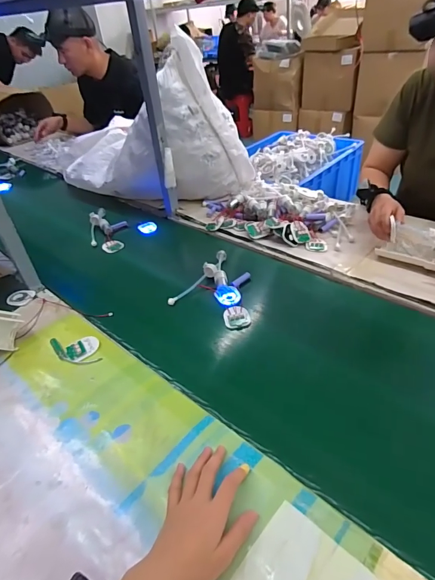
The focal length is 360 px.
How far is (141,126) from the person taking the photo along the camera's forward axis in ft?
3.475

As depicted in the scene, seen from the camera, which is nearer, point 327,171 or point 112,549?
point 112,549

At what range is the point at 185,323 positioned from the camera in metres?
0.774

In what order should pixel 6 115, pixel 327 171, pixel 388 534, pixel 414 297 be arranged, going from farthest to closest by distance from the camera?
pixel 6 115 > pixel 327 171 > pixel 414 297 > pixel 388 534

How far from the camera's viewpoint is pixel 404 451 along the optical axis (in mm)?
507

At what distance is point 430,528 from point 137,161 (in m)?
1.072

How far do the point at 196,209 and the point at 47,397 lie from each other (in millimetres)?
695

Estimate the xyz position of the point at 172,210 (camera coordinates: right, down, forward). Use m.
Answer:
(-0.134, -0.240, 1.091)

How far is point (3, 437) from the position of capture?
1.823ft

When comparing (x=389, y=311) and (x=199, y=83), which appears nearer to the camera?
(x=389, y=311)

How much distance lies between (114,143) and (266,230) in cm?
77.1

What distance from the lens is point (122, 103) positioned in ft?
6.089

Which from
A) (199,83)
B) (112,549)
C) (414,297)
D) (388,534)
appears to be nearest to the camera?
(112,549)

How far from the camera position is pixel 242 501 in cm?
43.1

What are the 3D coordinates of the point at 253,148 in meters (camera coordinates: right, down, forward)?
(0.155, -0.604, 1.553)

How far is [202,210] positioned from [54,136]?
4.141 ft

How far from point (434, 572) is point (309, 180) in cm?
112.5

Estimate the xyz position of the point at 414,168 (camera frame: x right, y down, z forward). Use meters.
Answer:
(0.509, -0.312, 0.937)

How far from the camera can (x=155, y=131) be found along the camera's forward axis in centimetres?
95.6

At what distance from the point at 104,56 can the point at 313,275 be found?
1555 mm

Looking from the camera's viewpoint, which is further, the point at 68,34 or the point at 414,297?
the point at 68,34

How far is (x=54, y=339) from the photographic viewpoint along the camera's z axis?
2.290 ft

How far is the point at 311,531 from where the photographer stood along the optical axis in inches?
15.77
